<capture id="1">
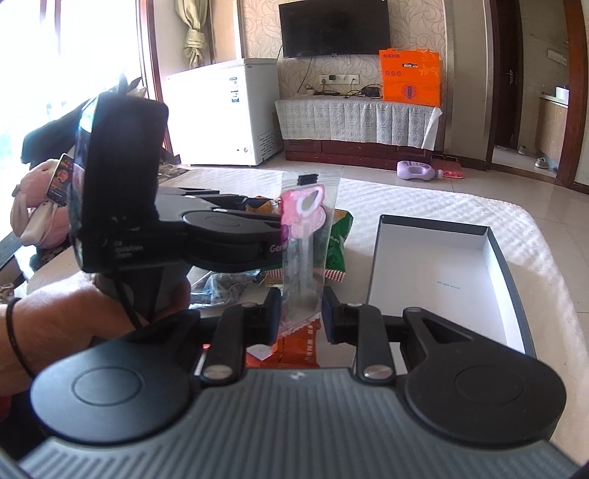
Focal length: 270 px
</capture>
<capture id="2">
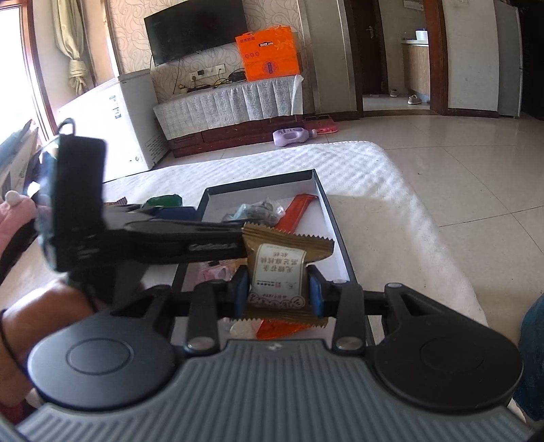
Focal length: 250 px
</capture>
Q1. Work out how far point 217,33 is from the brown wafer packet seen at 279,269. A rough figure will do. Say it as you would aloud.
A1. two hundred twenty-eight centimetres

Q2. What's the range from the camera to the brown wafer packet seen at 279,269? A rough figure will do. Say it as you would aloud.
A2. twelve centimetres

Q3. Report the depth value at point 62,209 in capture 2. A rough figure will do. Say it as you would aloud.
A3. eleven centimetres

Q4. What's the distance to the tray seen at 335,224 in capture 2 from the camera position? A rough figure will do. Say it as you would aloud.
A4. twenty-six centimetres

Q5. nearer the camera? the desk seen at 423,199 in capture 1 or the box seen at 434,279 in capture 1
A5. the box

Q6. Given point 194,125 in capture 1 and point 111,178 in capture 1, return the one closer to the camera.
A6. point 111,178 in capture 1

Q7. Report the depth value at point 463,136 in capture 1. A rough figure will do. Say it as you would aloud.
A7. one hundred eighty-four centimetres

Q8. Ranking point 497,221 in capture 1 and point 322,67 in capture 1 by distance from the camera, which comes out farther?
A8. point 322,67 in capture 1

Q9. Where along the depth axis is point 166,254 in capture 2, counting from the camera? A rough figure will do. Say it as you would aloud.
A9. fifteen centimetres

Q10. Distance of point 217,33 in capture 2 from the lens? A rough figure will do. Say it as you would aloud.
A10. one hundred seventy-three centimetres

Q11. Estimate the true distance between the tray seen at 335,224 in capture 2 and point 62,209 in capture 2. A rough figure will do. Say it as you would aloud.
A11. twenty-four centimetres

